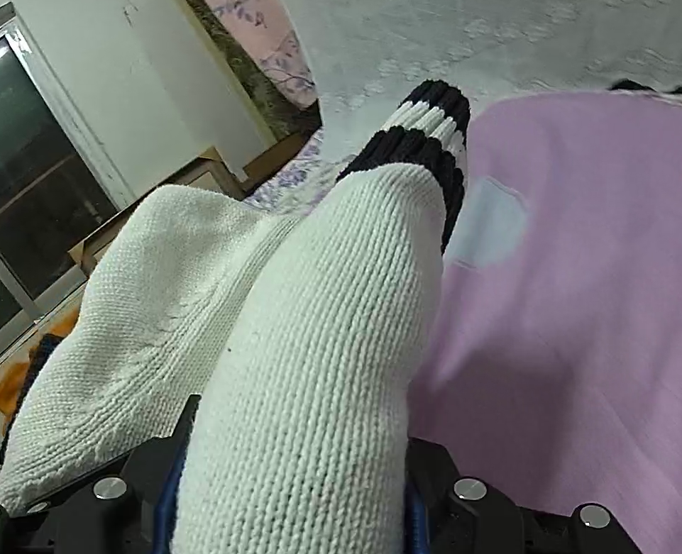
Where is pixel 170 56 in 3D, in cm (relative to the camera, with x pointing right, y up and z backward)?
(-60.5, 82.9, -139.2)

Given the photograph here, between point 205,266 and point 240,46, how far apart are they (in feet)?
5.262

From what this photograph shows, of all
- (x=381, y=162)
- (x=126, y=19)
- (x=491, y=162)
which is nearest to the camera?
(x=381, y=162)

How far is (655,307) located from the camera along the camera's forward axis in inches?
10.13

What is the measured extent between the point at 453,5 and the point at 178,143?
117.8 cm

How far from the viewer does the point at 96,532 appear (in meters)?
0.061

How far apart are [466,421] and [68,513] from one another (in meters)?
0.249

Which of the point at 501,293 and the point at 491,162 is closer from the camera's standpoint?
the point at 501,293

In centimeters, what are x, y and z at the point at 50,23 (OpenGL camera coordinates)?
(-103.2, 96.4, -115.5)

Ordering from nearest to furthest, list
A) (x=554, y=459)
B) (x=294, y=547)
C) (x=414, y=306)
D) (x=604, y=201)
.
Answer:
(x=294, y=547), (x=414, y=306), (x=554, y=459), (x=604, y=201)

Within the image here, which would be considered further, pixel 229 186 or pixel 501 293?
pixel 229 186

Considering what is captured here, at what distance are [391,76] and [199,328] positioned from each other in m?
0.828

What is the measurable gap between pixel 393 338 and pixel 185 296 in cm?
10.2

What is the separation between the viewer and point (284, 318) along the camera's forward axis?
10.3cm

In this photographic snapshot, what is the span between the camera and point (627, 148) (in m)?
0.410

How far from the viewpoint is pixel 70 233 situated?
1457mm

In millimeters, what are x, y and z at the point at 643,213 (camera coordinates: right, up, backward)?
(279, 60, -331)

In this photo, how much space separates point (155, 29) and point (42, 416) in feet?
5.438

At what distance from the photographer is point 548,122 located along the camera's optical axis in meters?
0.541

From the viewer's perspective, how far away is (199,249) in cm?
19.0

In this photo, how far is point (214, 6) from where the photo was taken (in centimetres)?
133.2

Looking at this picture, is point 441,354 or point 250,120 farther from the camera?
point 250,120

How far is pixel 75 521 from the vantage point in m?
0.063
